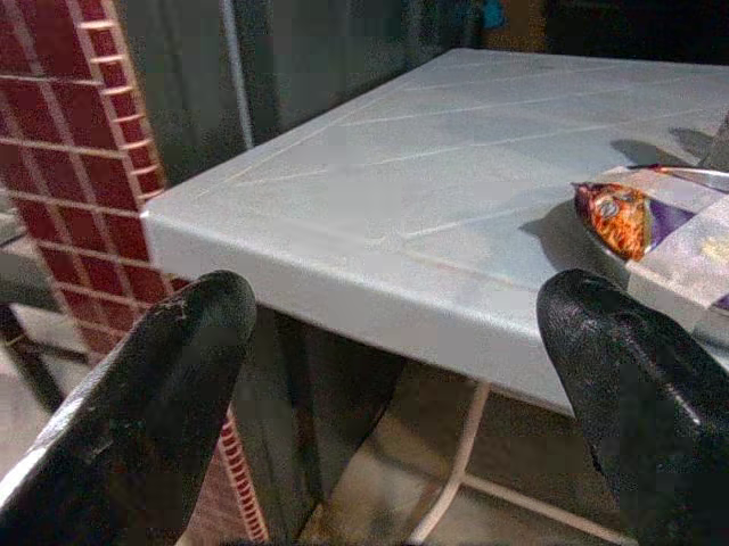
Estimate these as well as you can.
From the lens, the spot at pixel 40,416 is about 101.1 centimeters away.
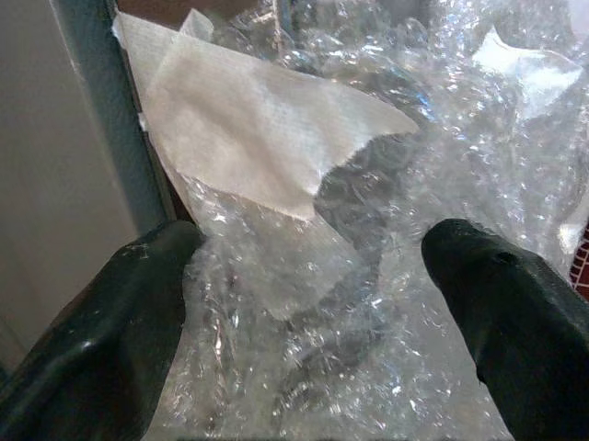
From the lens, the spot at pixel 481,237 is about 8.5 centimeters away.
